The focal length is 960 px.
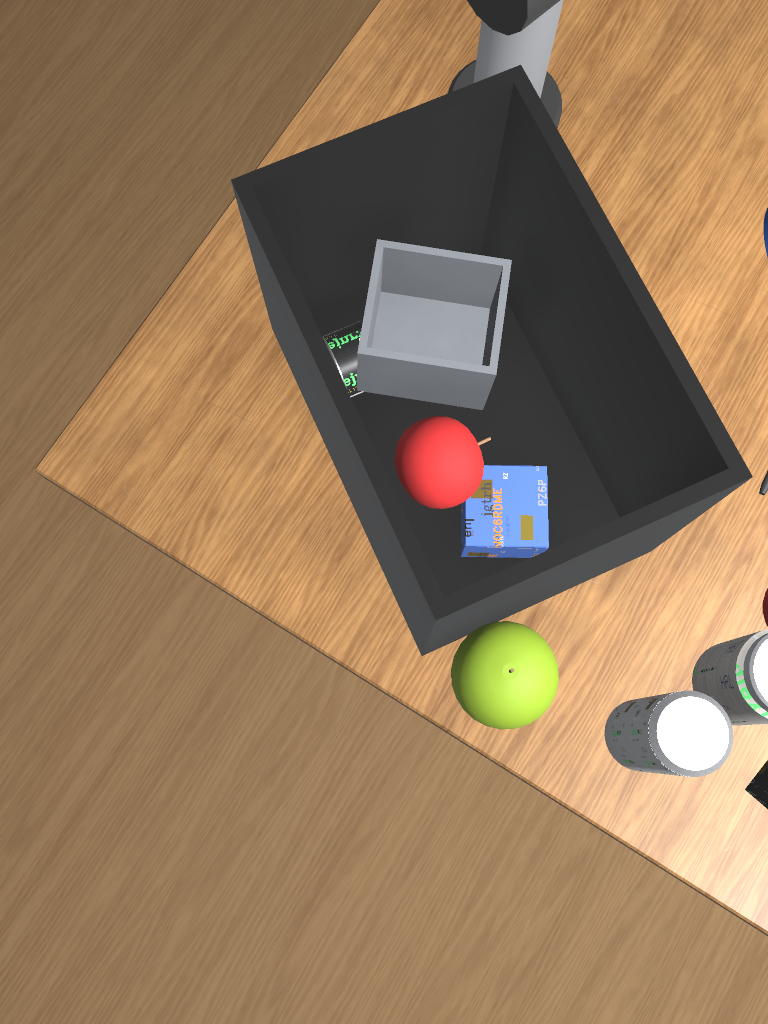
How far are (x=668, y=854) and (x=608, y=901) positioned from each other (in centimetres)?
92.8

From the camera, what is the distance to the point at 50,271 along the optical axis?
71.24 inches

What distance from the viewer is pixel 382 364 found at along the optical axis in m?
0.68

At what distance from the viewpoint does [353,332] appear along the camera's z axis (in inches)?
29.52

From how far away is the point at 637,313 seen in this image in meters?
0.58

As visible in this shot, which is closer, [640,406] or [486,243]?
[640,406]

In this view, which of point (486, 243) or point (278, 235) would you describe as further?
point (486, 243)

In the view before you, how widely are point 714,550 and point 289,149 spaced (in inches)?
19.69

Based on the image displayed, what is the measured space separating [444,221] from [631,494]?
25.4 centimetres

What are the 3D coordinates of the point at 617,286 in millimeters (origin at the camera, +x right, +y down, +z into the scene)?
(143, -139, 590)

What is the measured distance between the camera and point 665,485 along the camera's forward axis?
0.65 metres

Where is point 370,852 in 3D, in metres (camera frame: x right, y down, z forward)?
(-0.022, 0.554, 1.564)

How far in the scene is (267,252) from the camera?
58.3 centimetres

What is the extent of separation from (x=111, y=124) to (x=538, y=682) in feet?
5.34

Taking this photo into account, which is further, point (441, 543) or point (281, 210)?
point (441, 543)

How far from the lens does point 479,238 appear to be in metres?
0.80

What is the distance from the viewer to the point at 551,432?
30.82 inches
